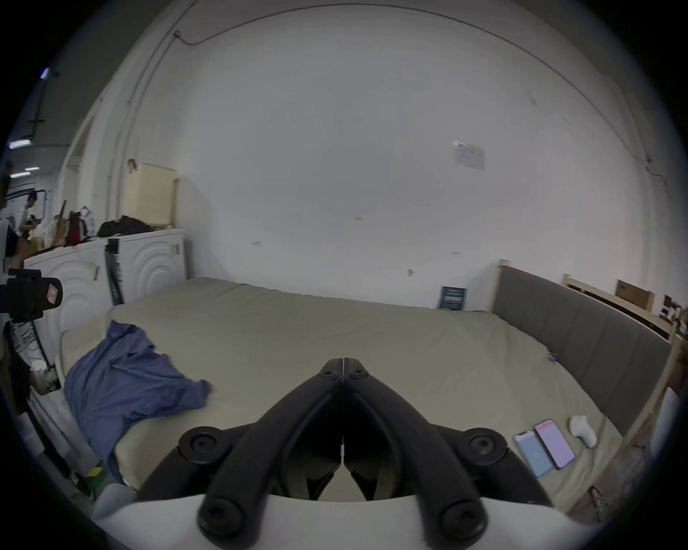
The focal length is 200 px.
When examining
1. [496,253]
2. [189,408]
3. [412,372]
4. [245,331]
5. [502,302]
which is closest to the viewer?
[189,408]

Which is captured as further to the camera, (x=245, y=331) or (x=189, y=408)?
(x=245, y=331)

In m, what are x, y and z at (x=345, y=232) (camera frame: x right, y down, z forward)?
(0.007, -0.252, 1.185)

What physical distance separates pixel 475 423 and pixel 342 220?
112.7 centimetres

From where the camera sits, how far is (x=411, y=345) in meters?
0.707

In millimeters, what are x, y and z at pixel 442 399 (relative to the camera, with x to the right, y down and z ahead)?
(264, 332, 438)

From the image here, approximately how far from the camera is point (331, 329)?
2.582 ft

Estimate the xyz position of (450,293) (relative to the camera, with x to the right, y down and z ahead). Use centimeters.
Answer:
(67.5, 11.9, 118.1)

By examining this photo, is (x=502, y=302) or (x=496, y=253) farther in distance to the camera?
(x=496, y=253)

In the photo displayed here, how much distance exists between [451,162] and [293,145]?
0.993m

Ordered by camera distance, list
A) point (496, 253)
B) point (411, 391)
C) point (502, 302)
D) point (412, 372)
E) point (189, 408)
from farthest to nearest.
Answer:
1. point (496, 253)
2. point (502, 302)
3. point (412, 372)
4. point (411, 391)
5. point (189, 408)

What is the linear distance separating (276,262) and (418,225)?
913 millimetres

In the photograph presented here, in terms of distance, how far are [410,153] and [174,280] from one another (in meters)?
1.792

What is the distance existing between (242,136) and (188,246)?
0.962 metres

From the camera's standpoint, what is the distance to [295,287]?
4.239 ft

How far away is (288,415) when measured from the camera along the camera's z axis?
0.198ft

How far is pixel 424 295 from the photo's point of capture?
120.5 cm

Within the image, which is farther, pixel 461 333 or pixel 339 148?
pixel 339 148

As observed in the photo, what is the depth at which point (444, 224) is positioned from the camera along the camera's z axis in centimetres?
110.2

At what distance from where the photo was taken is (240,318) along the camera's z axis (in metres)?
0.783

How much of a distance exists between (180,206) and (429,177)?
1896 mm

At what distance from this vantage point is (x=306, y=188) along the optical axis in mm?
1154

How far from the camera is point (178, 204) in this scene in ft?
4.198
